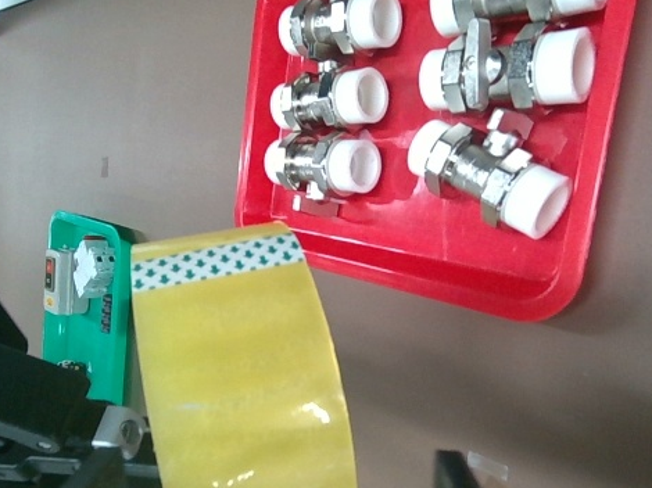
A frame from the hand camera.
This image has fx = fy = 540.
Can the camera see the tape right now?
yes
